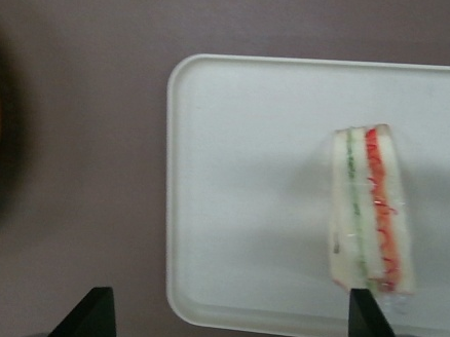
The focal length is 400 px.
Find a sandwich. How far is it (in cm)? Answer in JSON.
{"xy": [374, 212], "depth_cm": 30.9}
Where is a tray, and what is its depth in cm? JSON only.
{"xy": [242, 222], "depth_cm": 38.8}
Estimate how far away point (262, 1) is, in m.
0.348
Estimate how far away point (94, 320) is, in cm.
13.0
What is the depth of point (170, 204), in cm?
39.2
